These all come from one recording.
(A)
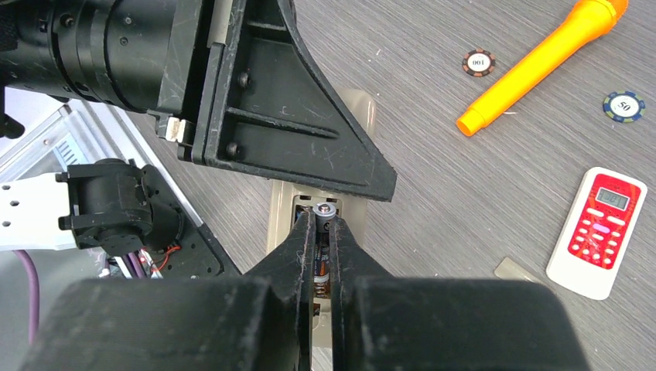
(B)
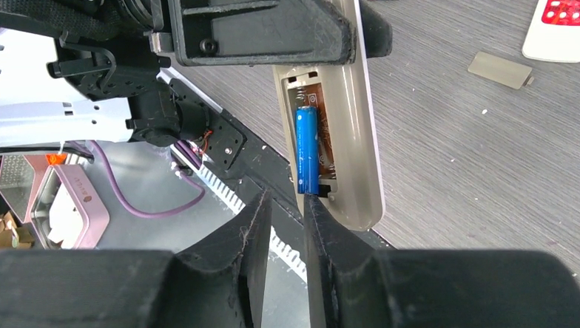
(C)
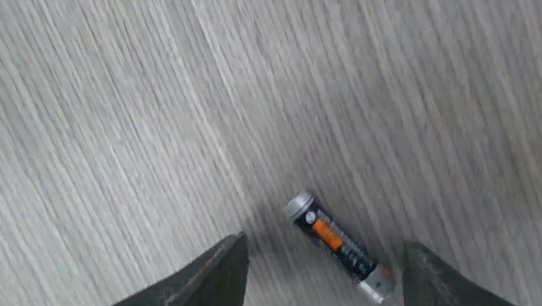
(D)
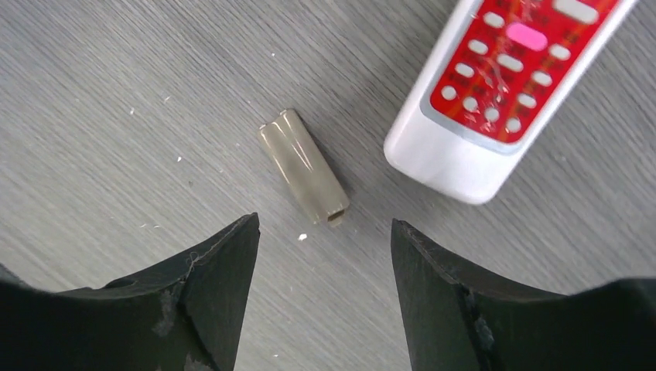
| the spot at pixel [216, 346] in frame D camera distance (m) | 0.094 |
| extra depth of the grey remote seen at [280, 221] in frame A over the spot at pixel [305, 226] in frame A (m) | 0.040 |
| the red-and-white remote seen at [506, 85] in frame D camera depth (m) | 0.128 |
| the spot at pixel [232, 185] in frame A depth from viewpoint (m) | 0.453 |
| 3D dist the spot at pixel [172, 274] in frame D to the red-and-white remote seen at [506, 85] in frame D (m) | 0.131 |
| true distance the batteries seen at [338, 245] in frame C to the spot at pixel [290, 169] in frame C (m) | 0.028 |
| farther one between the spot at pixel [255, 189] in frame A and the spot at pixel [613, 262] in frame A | spot at pixel [255, 189] in frame A |
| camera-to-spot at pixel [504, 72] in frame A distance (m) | 0.422 |
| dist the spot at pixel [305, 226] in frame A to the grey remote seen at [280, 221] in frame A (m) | 0.043 |
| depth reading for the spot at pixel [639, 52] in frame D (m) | 0.131 |
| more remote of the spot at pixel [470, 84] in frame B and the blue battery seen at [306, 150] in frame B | spot at pixel [470, 84] in frame B |
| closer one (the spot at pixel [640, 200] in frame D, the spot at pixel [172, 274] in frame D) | spot at pixel [172, 274] in frame D |
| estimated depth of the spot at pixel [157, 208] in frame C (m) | 0.159 |
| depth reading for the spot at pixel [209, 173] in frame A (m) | 0.464 |
